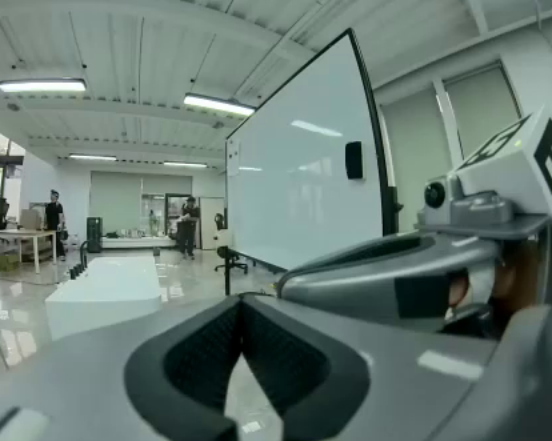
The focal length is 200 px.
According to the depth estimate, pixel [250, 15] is 1.3m from the camera.
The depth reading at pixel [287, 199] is 0.9m.
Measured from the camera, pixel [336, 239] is 0.7m away.
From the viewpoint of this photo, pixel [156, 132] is 3.4m away.
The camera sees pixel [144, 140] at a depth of 3.7m.
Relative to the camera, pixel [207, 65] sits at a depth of 1.8m.
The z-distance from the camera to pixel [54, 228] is 2.7m.
